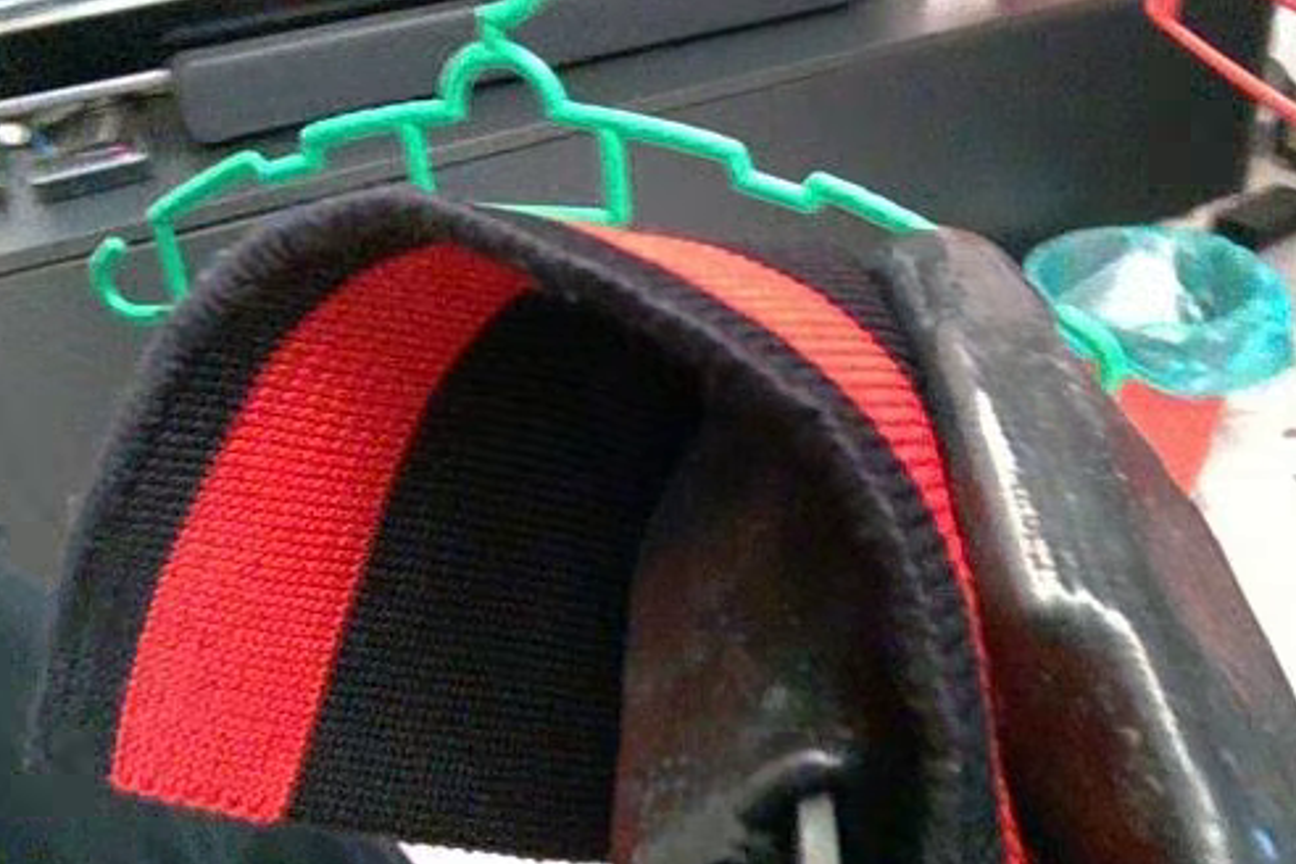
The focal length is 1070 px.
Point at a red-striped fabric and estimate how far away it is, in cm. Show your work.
Location: (256, 591)
Opposite edges: (207, 478), (367, 552)
Span in pixels = √((367 − 207)² + (552 − 478)²) = 176 px
Real span ≈ 1.3 cm
Distance = focal length × real span / span in pixels = 1070 × 1.3 / 176 = 7.9 cm
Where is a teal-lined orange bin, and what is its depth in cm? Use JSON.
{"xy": [1220, 333], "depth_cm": 108.3}
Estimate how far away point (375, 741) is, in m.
0.082
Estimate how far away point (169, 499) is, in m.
0.072
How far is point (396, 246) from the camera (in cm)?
6.6
